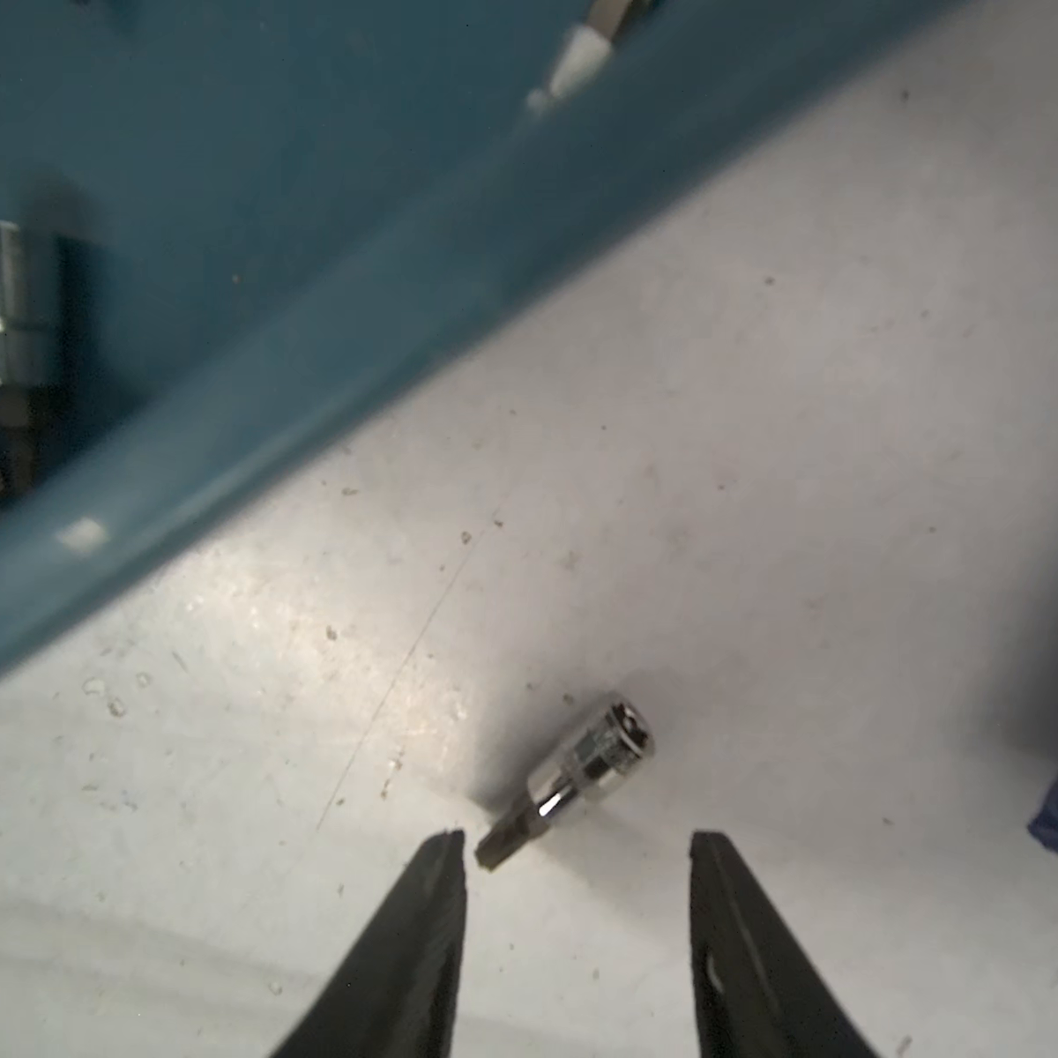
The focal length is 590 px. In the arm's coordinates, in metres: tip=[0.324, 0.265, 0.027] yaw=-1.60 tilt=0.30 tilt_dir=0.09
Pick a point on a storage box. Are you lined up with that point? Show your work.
Storage box: pixel (301, 230)
Where the gripper would land: (585, 821)
Error right in the picture ≈ -0.043 m
Error up in the picture ≈ 0.092 m
Picture right, in the arm's axes = (cos(yaw), sin(yaw)) = (cos(-1.60), sin(-1.60)) = (-0.029, -1.000)
Picture up, in the arm's axes = (-sin(yaw), cos(yaw)) = (1.000, -0.029)
Move = error right × picture right + error up × picture up = -0.043 × (-0.029, -1.000) + 0.092 × (1.000, -0.029) = (0.093, 0.040) m
Target = tip + move = (0.324, 0.265) + (0.093, 0.040) = (0.417, 0.305) m
Distance to move = √(0.093² + 0.040²) = 0.101 m
Lined up (within 0.02 m)? 0.101 ≥ 0.02, so no
